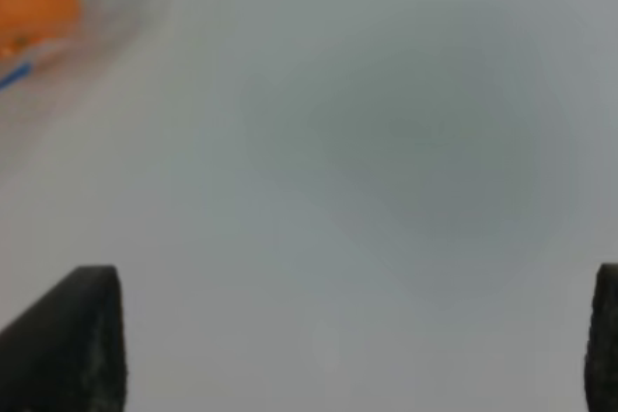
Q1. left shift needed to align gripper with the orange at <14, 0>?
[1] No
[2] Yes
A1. [2]

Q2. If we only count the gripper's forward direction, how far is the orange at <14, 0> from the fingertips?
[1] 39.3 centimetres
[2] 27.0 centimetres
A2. [1]

